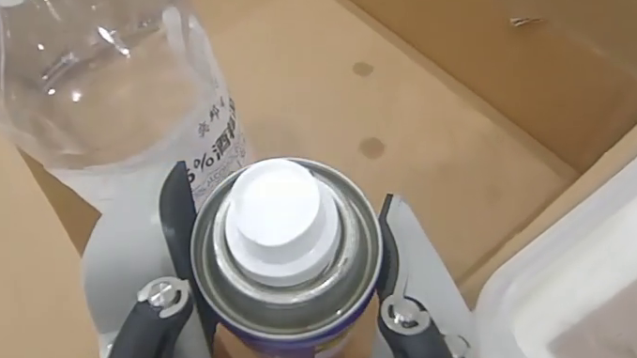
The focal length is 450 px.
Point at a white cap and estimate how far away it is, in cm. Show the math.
Location: (280, 222)
Edges: (282, 159), (282, 287)
Size in pixels = 287 - 159 = 128 px
Real size ≈ 2.8 cm
Distance = focal length * real size / size in pixels = 450 * 2.8 / 128 = 9.8 cm
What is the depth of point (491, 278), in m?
0.146
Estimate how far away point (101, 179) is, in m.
0.127
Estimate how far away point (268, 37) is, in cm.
29.7
